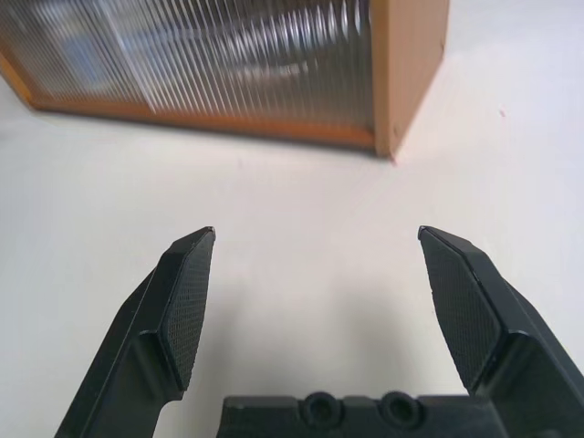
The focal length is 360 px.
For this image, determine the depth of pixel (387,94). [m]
roughly 0.223 m
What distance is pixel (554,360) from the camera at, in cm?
roughly 6.1 cm
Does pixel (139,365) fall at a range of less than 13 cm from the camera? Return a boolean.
true
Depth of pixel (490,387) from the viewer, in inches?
roughly 2.9 in
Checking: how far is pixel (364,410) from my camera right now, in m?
roughly 0.062 m
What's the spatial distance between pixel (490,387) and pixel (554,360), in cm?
roughly 1.6 cm
